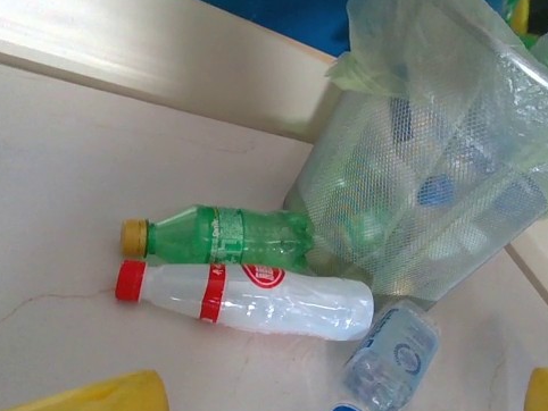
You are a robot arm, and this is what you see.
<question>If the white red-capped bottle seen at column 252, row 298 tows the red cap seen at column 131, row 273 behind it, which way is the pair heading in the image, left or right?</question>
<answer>Right.</answer>
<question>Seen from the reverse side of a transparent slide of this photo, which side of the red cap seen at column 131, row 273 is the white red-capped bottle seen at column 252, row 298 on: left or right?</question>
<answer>Left.</answer>
